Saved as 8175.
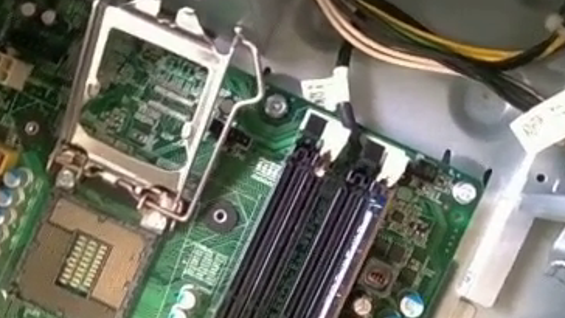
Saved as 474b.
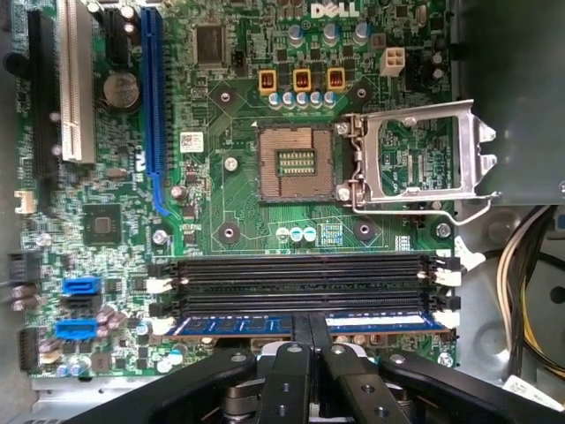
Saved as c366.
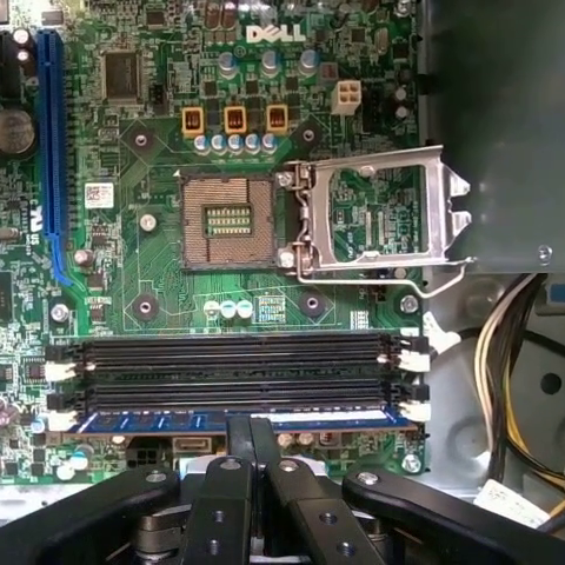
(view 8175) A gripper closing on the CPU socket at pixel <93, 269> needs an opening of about 3.9 centimetres.
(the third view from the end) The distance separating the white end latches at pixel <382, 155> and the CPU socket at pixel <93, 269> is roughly 10.9 centimetres.
